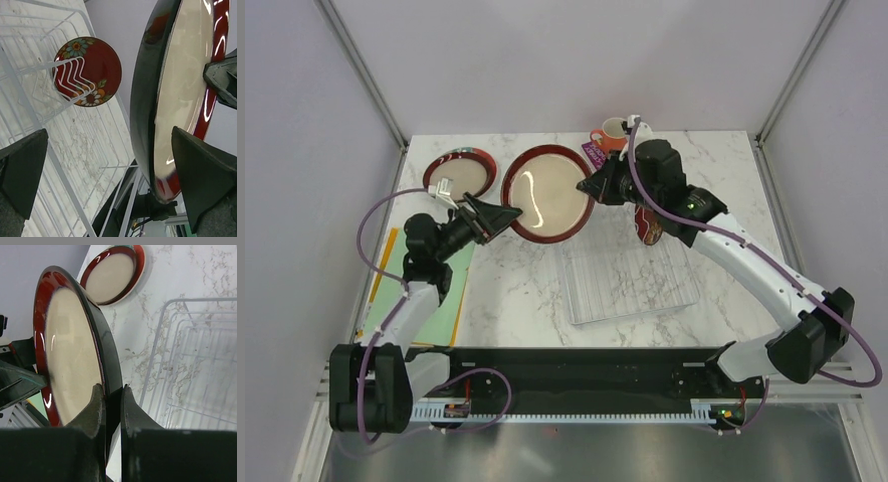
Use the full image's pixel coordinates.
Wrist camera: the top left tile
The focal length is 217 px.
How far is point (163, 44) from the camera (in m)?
0.11
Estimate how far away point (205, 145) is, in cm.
10.8
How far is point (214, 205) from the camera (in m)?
0.09
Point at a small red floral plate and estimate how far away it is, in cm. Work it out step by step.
Position in the image: (88, 71)
Edges: (87, 37), (87, 107)
Apparent size = 107 - 37 = 70 px
Actual size ≈ 16.0 cm
Depth = focal length · actual size / apparent size = 217 · 16.0 / 70 = 49.6 cm
